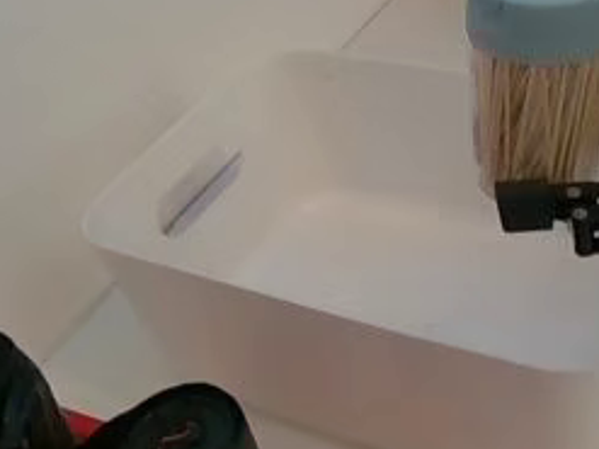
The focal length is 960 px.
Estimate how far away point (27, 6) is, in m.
0.53
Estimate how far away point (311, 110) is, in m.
0.62
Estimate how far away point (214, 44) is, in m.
0.69
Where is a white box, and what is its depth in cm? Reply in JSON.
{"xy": [318, 263], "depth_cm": 61.6}
